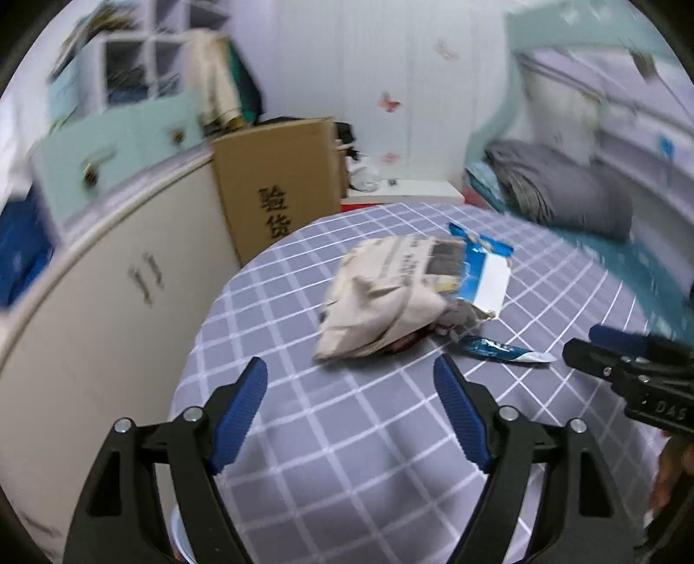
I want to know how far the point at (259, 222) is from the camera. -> 39.1 inches
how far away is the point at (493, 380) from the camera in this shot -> 7.1 inches
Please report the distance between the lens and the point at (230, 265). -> 41.9 inches
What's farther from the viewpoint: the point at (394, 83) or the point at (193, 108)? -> the point at (394, 83)
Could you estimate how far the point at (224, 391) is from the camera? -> 3.3 inches
